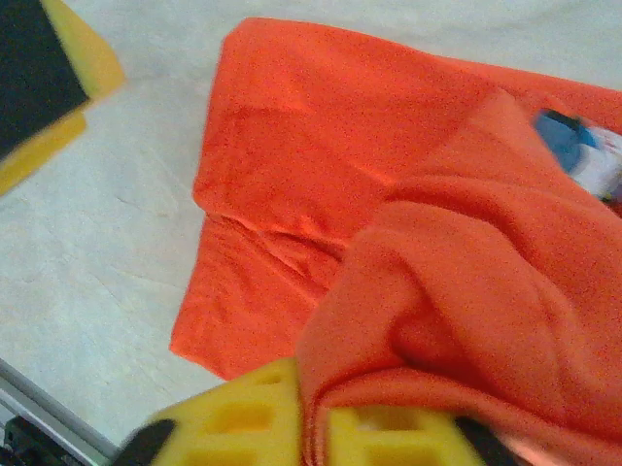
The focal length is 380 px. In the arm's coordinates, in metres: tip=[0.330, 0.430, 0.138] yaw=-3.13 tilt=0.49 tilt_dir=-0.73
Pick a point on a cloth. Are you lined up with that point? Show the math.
Cloth: pixel (408, 291)
Where the gripper would land: (392, 272)
Gap right in the image ≈ 0.022 m
Gap up in the image ≈ 0.025 m, ignoring height (the point only appears below the landing spot because of the viewpoint)
Image right, in the arm's axes = (cos(yaw), sin(yaw)) = (cos(-3.13), sin(-3.13)) = (-1.000, -0.012)
Image up, in the arm's axes = (-sin(yaw), cos(yaw)) = (0.012, -1.000)
Move = gap right × image right + gap up × image up = 0.022 × (-1.000, -0.012) + 0.025 × (0.012, -1.000) = (-0.022, -0.025) m
Target = tip + move = (0.330, 0.430) + (-0.022, -0.025) = (0.308, 0.405) m
Length of the move = √((-0.022)² + (-0.025)²) = 0.033 m
Lined up (within 0.02 m)? 0.033 ≥ 0.02, so no
